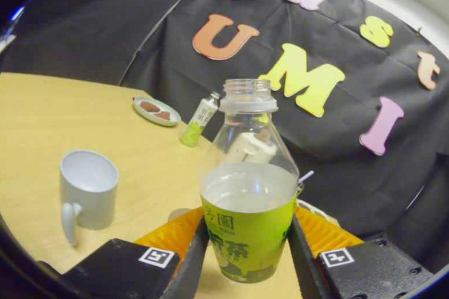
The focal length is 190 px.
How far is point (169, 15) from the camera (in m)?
0.831
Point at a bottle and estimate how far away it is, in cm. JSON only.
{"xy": [248, 171], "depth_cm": 9.8}
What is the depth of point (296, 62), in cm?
73.3
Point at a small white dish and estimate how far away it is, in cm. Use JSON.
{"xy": [149, 116], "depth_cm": 58.1}
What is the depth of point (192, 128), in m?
0.573
